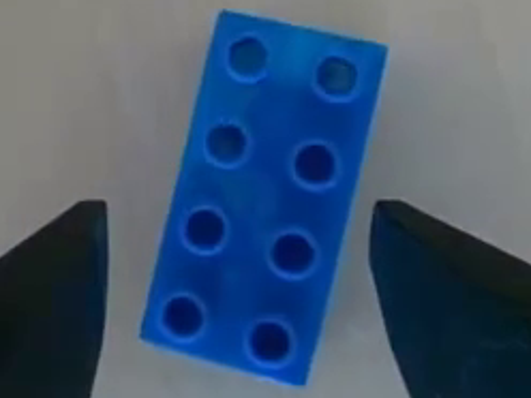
What's your best estimate of how long the blue block is? I need it in centimetres. Round it. 6
For the blue block, is its width over 2 cm? yep
